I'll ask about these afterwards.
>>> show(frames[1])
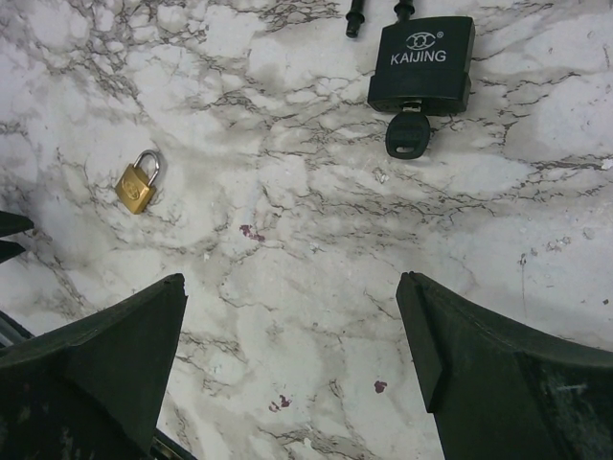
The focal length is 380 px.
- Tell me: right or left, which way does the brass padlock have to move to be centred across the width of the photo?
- right
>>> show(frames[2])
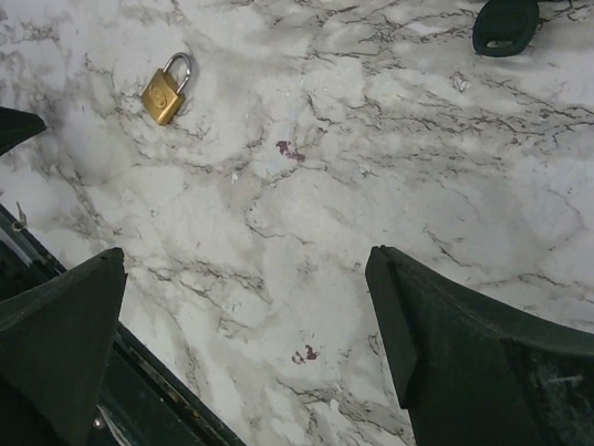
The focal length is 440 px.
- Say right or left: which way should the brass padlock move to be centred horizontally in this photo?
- right
